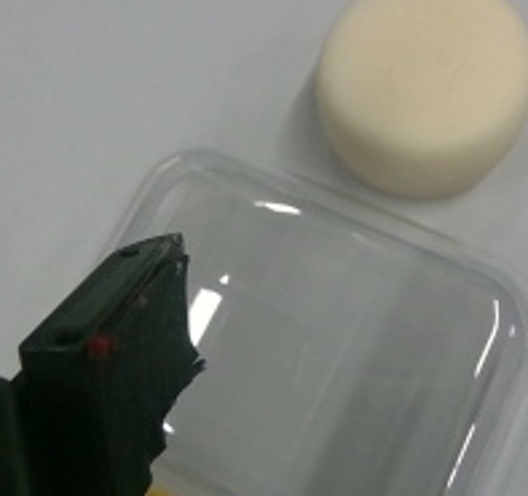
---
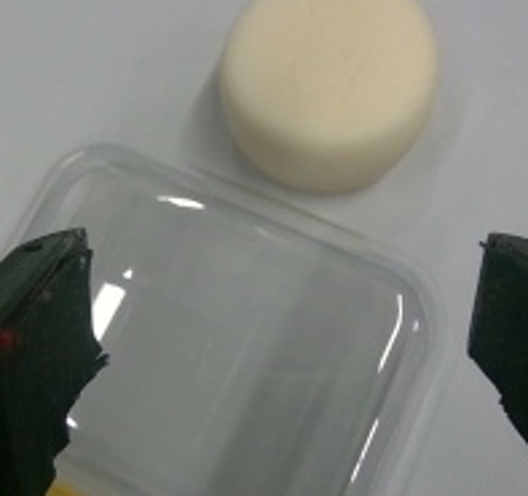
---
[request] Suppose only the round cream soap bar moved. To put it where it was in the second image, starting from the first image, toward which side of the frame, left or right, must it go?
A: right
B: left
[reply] B: left
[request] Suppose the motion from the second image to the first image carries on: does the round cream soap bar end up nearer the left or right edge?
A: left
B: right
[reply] B: right
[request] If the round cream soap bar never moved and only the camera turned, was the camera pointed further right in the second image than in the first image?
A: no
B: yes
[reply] B: yes
